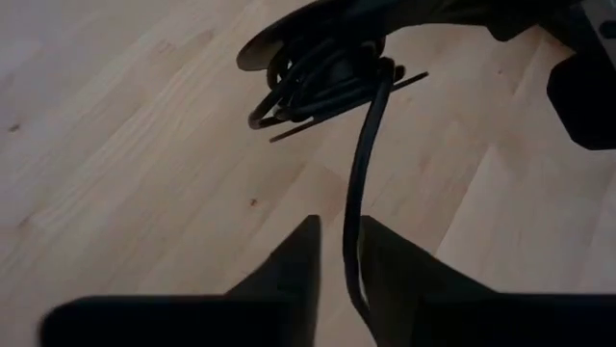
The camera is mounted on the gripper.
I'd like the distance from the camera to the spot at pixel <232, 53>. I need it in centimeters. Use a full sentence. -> From the viewpoint of this photo, the spot at pixel <232, 53> is 26.5 centimeters away.
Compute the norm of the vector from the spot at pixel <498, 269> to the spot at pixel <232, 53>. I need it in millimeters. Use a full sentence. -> The straight-line distance between the spot at pixel <498, 269> and the spot at pixel <232, 53> is 291 millimeters.
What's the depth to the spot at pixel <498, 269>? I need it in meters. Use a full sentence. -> The camera is separated from the spot at pixel <498, 269> by 0.262 meters.
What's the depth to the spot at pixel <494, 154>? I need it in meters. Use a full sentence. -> In this image, the depth of the spot at pixel <494, 154> is roughly 0.291 meters.
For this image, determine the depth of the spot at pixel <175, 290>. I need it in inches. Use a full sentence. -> In this image, the depth of the spot at pixel <175, 290> is roughly 8.3 inches.
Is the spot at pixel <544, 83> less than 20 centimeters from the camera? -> no
